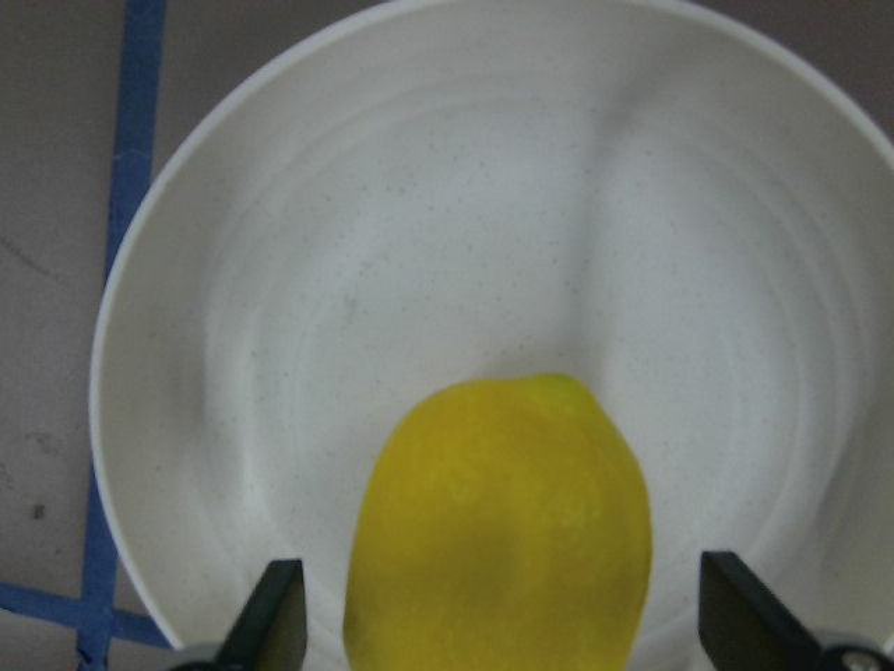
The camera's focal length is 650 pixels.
Counting only the direction the gripper points, the bowl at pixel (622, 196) is ahead of the jaw tips by 0.006 meters.
With respect to the fingers, the bowl is located on the right.
In this camera frame, the fingers aim at the lemon once they move up.
As shown by the wrist cam, the gripper reaches the bowl in aim by moving up.
